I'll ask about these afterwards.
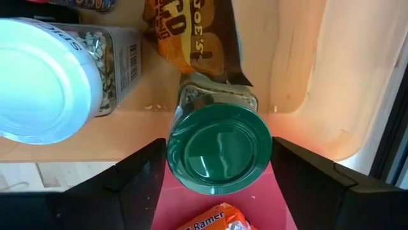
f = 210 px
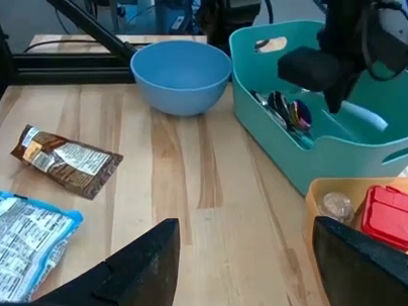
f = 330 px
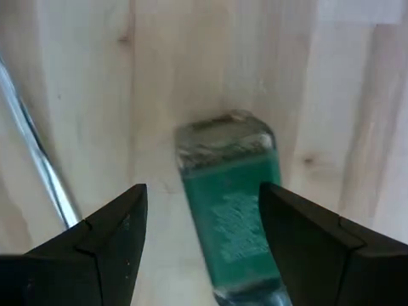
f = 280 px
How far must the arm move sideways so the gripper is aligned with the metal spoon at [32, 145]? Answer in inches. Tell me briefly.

From here, 3.7 in to the left.

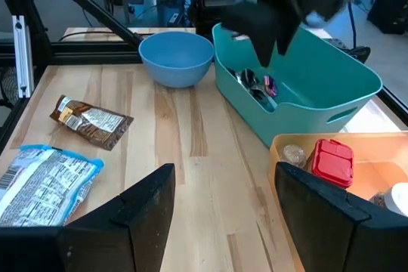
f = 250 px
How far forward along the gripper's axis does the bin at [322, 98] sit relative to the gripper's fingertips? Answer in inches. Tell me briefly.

Still 14.9 in.

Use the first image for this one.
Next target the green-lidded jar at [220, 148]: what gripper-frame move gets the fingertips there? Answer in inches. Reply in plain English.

About 0.1 in to the left, 0.5 in up and 0.8 in back.

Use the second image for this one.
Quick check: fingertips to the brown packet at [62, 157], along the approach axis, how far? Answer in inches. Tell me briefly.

11.9 in or so.

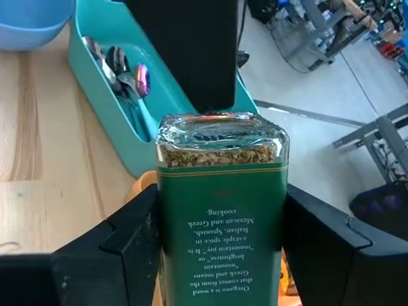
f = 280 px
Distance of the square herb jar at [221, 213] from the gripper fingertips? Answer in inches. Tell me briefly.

0.9 in away.

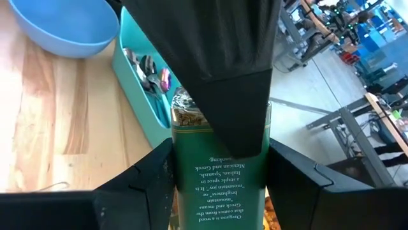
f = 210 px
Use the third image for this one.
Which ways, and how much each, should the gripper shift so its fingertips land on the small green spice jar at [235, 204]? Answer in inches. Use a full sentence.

Go 0.5 in to the right, 0.3 in down and 0.4 in forward.

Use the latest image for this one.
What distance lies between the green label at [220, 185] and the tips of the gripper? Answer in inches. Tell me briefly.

roughly 1.0 in

